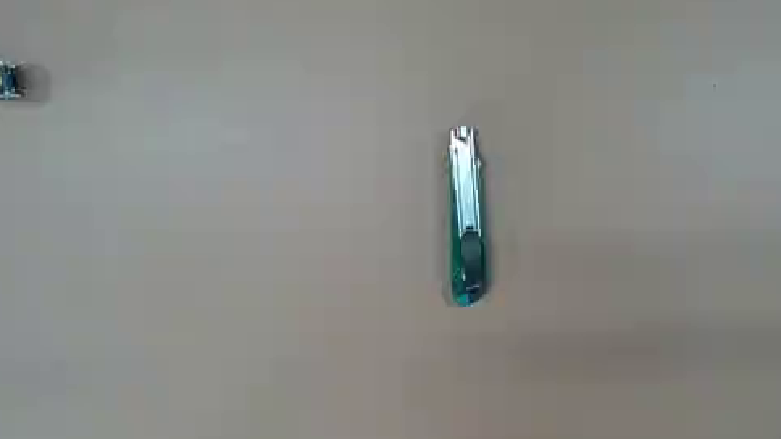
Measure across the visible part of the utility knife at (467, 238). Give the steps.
True span ≈ 17.3 cm
Edges: (466, 126), (469, 305)
Apparent span = √((469 − 466)² + (305 − 126)²) = 179 px
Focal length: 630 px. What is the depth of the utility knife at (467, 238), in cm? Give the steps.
Distance = focal length × true span ÷ apparent span = 630 × 17.3 ÷ 179 = 60.9 cm
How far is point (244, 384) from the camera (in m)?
0.658
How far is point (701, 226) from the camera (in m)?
0.615
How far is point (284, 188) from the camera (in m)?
0.615
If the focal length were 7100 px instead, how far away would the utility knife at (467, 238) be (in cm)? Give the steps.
Distance = focal length × true span ÷ apparent span = 7100 × 17.3 ÷ 179 = 686.2 cm
